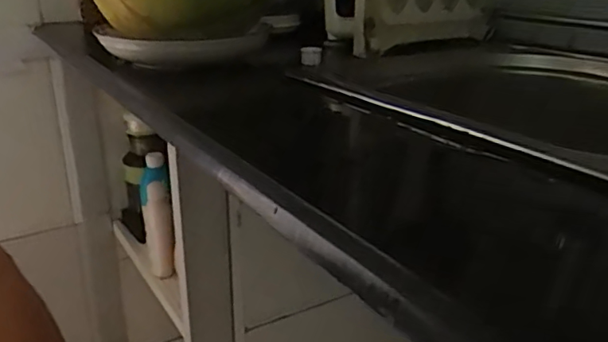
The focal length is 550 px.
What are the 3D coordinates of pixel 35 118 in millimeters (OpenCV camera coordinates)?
(-524, -103, 1069)

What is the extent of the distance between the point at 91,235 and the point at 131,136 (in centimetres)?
24.4

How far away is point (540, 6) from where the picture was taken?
789 mm

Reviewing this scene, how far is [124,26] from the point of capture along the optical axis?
0.575 m

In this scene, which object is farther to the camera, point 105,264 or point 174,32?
point 105,264

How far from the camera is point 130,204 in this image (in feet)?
3.774

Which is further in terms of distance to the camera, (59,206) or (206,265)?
(59,206)

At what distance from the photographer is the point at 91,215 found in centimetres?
115.5

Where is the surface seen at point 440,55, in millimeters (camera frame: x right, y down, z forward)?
(178, -151, 713)

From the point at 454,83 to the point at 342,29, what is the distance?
0.191 m

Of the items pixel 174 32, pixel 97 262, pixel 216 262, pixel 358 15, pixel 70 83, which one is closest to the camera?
pixel 174 32

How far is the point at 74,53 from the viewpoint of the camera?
1005 mm

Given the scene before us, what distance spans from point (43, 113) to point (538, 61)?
0.886 metres

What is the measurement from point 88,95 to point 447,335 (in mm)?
792

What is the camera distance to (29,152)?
3.600 feet

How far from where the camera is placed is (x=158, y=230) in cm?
96.1

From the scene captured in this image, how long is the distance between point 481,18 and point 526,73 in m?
0.149

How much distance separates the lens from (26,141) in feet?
3.581

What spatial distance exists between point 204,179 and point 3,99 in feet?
2.225

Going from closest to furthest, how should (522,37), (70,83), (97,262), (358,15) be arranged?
(358,15) < (522,37) < (70,83) < (97,262)

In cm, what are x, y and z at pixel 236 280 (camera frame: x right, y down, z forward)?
(-7.8, 12.7, 63.5)

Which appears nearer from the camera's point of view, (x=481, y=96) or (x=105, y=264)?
(x=481, y=96)

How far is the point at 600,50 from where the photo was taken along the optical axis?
72.3cm
